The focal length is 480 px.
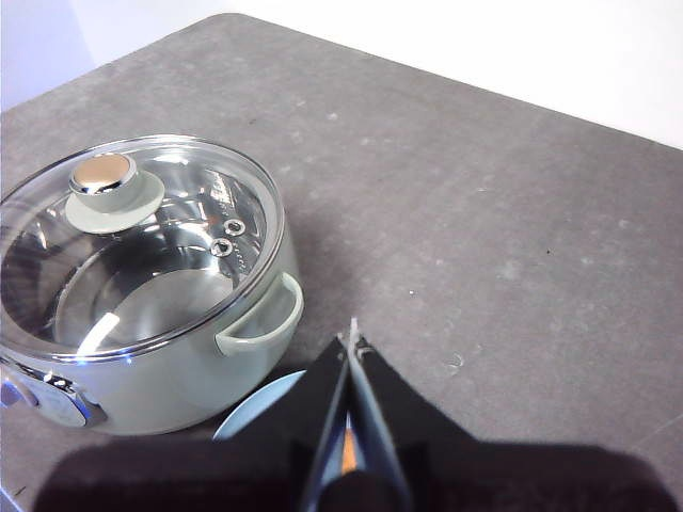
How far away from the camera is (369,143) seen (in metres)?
0.680

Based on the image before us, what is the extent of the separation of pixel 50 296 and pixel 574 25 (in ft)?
2.292

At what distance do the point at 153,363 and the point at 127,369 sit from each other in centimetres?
1.5

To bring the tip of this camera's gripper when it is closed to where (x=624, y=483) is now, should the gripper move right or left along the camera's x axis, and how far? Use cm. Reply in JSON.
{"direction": "right", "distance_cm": 3.0}

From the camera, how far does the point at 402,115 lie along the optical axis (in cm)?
72.6

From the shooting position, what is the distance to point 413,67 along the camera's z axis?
0.827 metres

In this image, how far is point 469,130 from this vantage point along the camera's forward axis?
697 millimetres

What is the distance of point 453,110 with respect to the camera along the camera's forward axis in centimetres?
73.4

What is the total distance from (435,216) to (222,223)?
0.832ft

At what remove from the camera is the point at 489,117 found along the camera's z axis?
28.28 inches

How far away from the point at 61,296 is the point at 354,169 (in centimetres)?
37.0

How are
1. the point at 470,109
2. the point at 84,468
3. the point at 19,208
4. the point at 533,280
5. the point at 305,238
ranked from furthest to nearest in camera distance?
1. the point at 470,109
2. the point at 305,238
3. the point at 533,280
4. the point at 19,208
5. the point at 84,468

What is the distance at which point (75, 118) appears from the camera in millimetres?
728

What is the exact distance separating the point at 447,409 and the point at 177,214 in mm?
309

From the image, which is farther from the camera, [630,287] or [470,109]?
[470,109]

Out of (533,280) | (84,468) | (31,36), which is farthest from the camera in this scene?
(31,36)

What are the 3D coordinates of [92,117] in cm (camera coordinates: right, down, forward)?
(-38.9, -20.7, 73.0)

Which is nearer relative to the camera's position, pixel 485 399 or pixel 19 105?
pixel 485 399

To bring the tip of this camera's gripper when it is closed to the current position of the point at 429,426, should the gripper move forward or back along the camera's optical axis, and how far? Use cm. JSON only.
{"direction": "back", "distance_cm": 5.0}

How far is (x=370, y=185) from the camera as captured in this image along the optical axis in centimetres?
62.0

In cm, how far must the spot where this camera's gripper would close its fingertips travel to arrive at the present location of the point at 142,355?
21.6

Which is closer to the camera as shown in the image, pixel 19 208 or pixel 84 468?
pixel 84 468

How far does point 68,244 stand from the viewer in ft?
1.418

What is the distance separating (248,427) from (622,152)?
0.713m

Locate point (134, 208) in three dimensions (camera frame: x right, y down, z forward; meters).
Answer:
(-0.150, -0.032, 0.338)

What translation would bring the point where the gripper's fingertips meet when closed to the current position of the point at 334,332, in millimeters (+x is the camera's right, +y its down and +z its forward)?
(-15, 50, 337)

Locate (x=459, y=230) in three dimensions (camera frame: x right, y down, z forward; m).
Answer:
(0.128, -0.028, 0.561)
